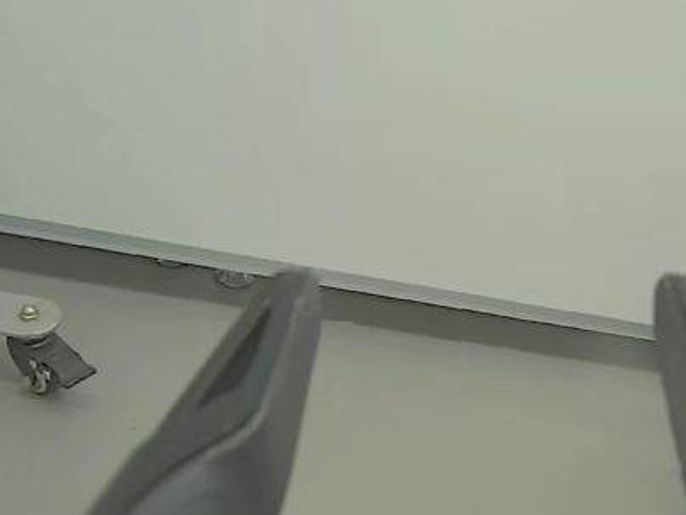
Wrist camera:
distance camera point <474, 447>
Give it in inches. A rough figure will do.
31 in
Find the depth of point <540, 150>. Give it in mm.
754 mm
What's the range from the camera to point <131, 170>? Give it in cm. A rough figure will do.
78 cm
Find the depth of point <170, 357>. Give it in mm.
814 mm
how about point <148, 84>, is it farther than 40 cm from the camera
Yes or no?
yes
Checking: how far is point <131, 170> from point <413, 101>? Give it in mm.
259 mm
